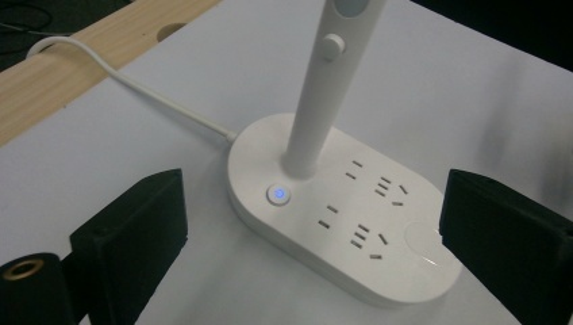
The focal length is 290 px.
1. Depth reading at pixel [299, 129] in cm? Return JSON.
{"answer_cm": 16.7}
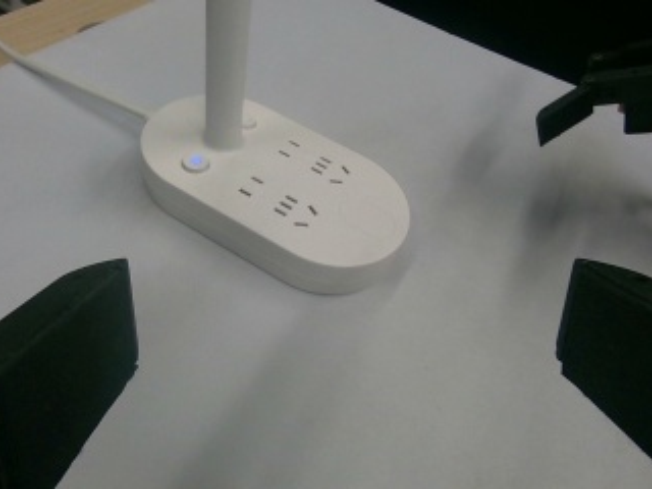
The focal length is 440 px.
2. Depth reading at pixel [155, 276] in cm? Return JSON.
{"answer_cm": 24.6}
